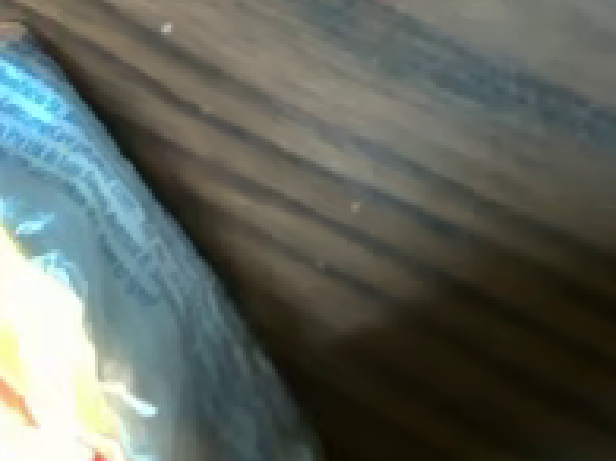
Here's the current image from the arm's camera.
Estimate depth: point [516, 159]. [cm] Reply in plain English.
That's 8.1 cm.

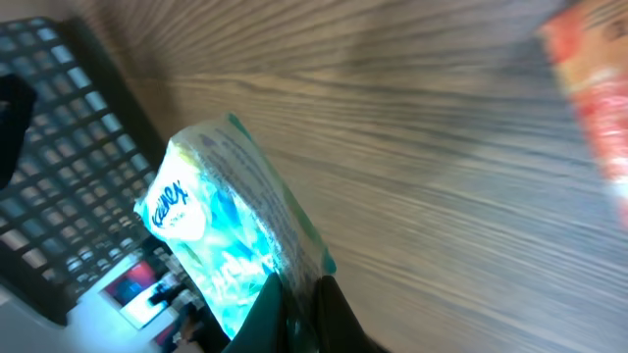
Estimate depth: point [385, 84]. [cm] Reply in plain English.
That's 16.8 cm.

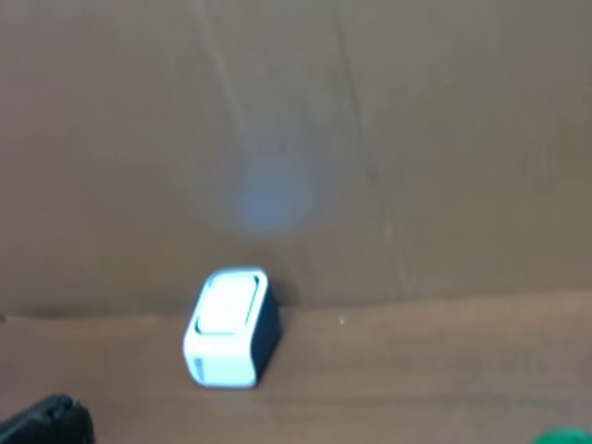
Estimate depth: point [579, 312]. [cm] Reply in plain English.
That's 55.7 cm.

